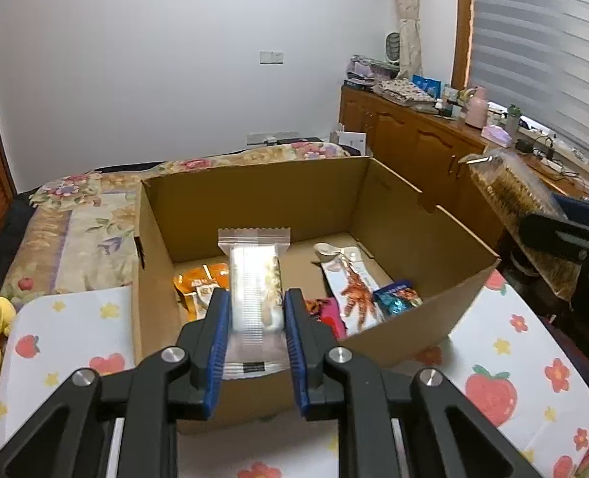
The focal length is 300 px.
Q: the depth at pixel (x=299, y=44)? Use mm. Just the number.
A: 1785
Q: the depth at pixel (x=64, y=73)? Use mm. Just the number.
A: 1215
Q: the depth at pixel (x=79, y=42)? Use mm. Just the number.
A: 1149
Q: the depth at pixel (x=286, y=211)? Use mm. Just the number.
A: 393
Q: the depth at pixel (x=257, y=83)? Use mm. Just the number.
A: 1855
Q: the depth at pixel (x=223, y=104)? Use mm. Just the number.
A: 1848
